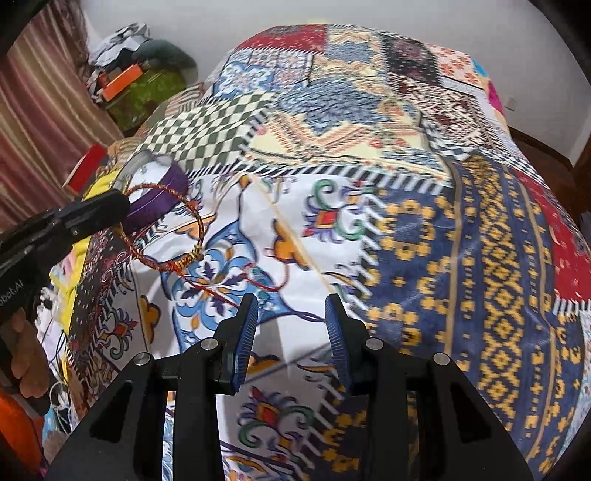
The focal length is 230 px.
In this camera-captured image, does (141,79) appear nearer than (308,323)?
No

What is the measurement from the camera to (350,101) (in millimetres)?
210

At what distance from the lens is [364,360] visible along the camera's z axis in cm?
7.2

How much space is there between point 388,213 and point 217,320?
0.136 metres

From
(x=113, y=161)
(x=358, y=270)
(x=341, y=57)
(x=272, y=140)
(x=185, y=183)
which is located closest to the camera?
(x=358, y=270)

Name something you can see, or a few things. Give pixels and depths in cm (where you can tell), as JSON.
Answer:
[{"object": "bracelet", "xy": [168, 226]}, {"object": "patchwork bedspread", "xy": [425, 222], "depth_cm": 13.1}]

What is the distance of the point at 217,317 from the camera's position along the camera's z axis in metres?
0.143

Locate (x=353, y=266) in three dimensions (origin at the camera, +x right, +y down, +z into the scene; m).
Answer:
(0.042, 0.014, 0.144)

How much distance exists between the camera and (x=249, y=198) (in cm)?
16.7

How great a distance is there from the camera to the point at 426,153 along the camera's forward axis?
0.539ft

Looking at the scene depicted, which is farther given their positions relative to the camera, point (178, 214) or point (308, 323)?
point (178, 214)

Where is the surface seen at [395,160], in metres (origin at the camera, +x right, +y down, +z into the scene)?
(0.079, -0.063, 0.148)

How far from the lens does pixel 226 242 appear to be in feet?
0.568

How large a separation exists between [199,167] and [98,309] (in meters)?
0.180

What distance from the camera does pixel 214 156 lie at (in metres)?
0.206

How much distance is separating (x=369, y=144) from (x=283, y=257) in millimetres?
117

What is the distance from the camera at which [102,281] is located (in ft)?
0.574

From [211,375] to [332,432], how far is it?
8.9 cm
